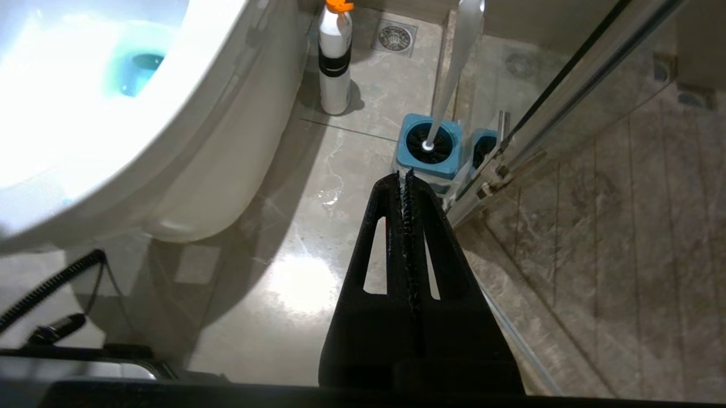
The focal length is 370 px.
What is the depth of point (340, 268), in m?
0.699
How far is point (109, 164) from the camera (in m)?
0.300
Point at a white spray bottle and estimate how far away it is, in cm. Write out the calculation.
Position in the image: (333, 62)
Edge pixels: (317, 56), (350, 57)
Apparent size = sqrt((350 - 317)^2 + (57 - 56)^2) = 33 px
Real size ≈ 5.9 cm
Depth = focal length * real size / apparent size = 370 * 5.9 / 33 = 66.2 cm
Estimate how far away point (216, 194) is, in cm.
58.7
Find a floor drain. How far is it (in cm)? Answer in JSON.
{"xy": [395, 38], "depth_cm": 90.9}
